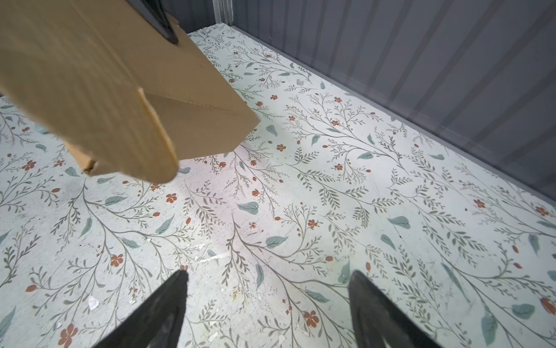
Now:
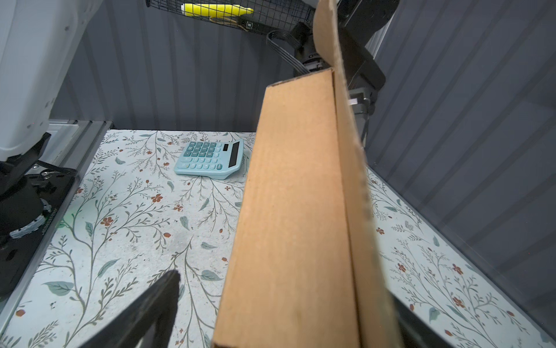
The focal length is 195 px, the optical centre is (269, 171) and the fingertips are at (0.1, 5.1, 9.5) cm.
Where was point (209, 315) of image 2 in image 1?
[122, 225]
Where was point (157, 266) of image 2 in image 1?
[56, 217]
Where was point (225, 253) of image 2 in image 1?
[125, 177]
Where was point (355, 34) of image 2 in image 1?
out of view
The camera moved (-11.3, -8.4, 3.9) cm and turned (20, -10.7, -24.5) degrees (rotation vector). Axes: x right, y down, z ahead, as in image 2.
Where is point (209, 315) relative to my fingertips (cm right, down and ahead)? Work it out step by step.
Same point in image 1: (122, 225)
Lens distortion: small, but non-square pixels can throw off triangulation
Estimated depth ~ 24.7 cm
Right of the camera ~ -7.6 cm
Down from the camera ~ 17.0 cm
Offset = (right, down, depth) - fingertips = (-7.6, 17.0, 24.7) - (0.1, 5.1, 9.5) = (-7.7, 11.9, 15.2) cm
If I closed now, would that point be between the fingertips? no
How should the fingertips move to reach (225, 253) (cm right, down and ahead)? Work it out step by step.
Same point in image 1: (125, 177)
Lens distortion: small, but non-square pixels can throw off triangulation
Estimated depth ~ 31.2 cm
Right of the camera ~ -7.0 cm
Down from the camera ~ 12.3 cm
Offset = (right, down, depth) - fingertips = (-7.0, 12.3, 31.2) - (0.1, 5.1, 9.5) = (-7.1, 7.2, 21.7) cm
If I closed now, would that point be between the fingertips? no
